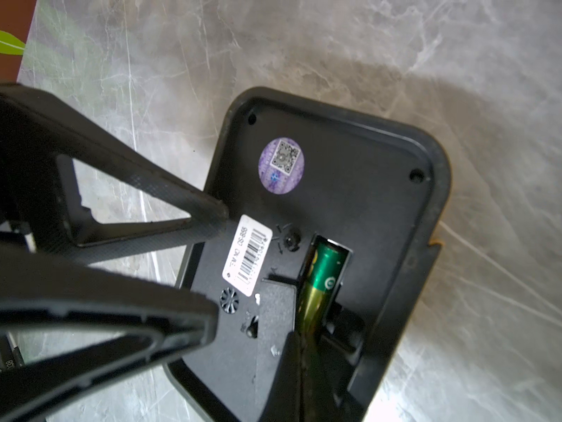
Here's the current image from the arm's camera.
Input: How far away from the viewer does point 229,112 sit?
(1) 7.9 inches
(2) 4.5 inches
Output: (2)
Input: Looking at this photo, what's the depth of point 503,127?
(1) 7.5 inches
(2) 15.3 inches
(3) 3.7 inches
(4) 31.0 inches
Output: (3)
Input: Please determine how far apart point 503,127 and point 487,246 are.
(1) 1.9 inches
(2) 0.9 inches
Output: (1)
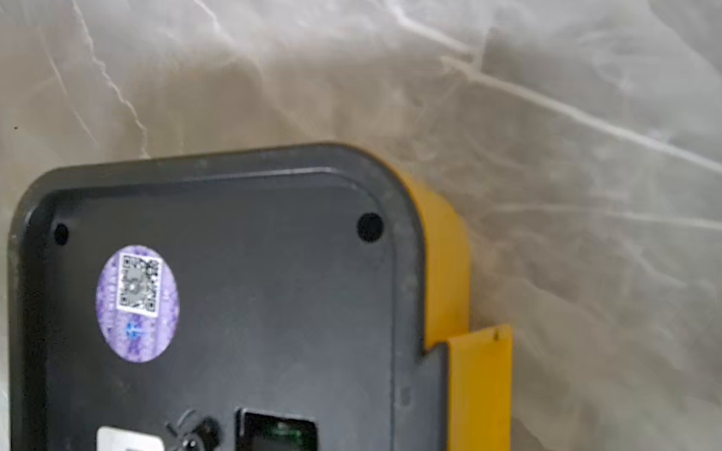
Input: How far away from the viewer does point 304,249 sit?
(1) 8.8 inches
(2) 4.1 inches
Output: (2)
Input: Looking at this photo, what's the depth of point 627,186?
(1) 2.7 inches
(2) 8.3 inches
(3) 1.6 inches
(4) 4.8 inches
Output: (4)
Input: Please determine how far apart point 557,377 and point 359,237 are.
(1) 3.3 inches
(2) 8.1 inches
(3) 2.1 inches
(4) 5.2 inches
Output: (3)
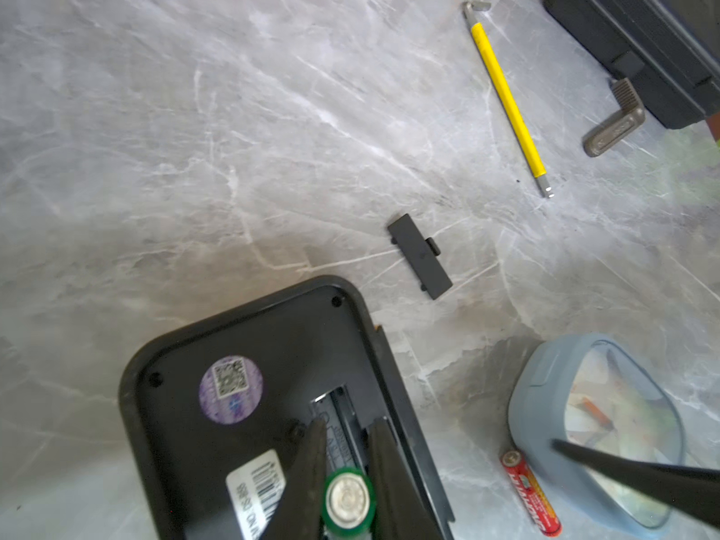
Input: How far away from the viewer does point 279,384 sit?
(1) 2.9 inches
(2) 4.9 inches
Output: (2)
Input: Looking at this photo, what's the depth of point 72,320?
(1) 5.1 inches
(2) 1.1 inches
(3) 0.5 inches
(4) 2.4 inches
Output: (1)
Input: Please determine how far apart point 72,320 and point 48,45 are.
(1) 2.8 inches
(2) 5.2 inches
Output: (2)
